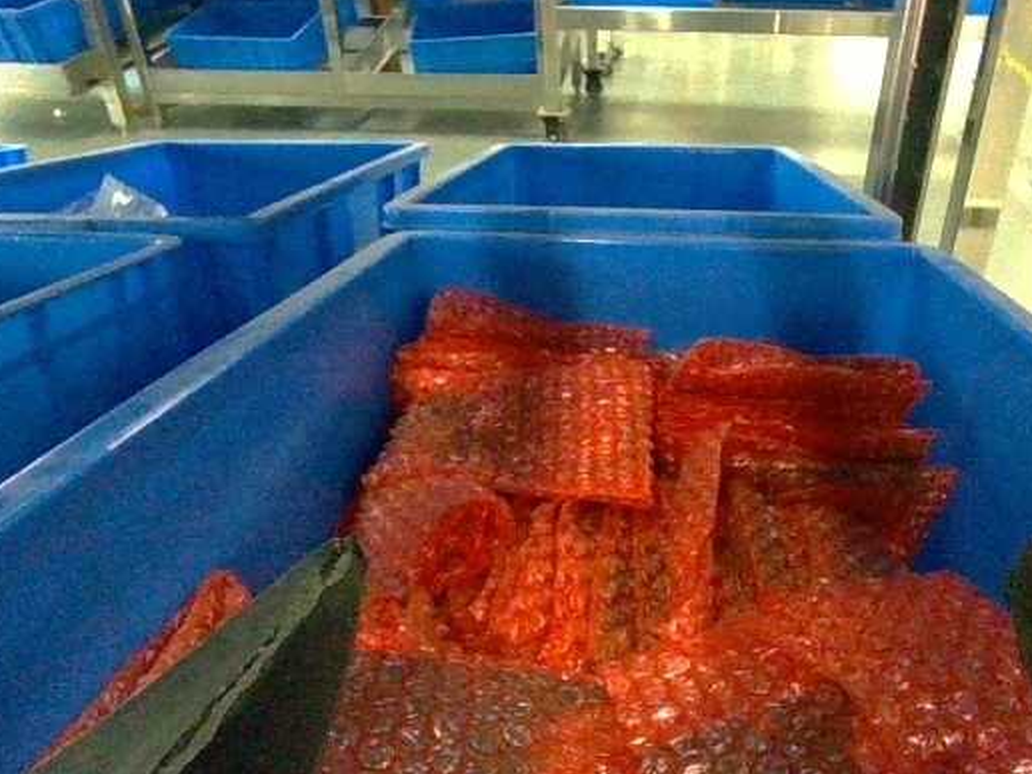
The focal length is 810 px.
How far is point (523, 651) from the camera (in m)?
0.276
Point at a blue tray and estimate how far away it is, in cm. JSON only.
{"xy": [231, 463], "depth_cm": 30.1}
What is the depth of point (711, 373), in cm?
43.2
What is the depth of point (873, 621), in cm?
26.4
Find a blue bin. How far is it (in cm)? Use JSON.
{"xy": [579, 191], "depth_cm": 96.4}
